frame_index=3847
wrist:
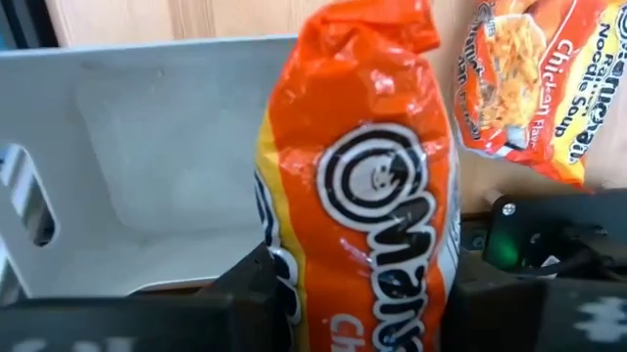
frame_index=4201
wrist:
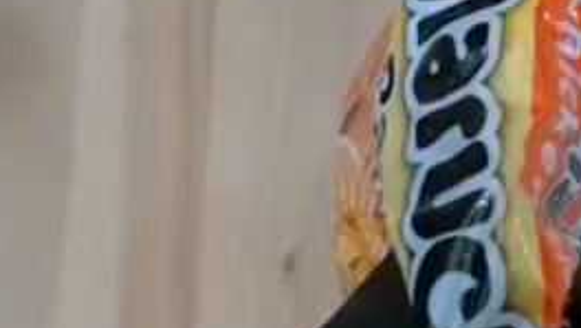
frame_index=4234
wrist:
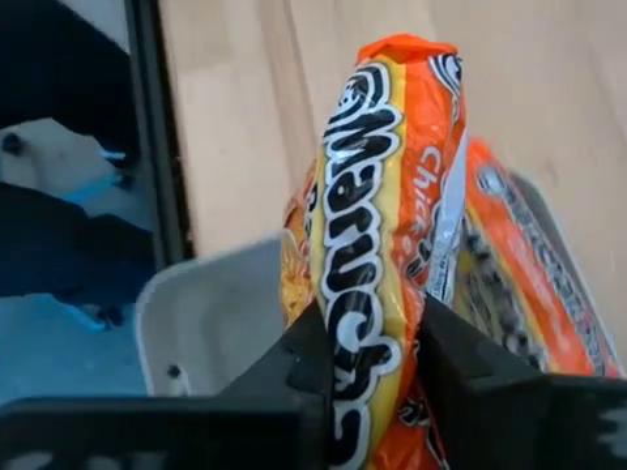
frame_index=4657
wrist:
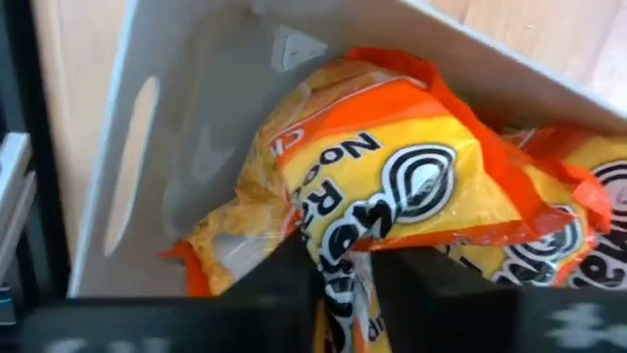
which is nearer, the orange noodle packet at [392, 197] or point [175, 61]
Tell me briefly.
The orange noodle packet at [392, 197], I think.
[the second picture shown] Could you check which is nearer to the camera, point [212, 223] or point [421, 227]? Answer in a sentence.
It looks like point [421, 227] is nearer.
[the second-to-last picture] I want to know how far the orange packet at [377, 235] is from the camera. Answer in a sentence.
It's 7.6 cm away.
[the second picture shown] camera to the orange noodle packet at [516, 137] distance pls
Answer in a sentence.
It's roughly 7.2 cm from the lens.
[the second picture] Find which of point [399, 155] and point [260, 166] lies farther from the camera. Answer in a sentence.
Point [260, 166] is the more distant one.
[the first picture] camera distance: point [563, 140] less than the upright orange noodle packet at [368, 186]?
No
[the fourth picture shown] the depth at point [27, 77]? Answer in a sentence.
It's about 12.9 cm away.
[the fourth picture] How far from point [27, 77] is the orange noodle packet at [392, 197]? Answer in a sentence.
My estimate is 15.3 cm.
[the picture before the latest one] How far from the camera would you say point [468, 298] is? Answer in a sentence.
Its depth is about 12.2 cm.
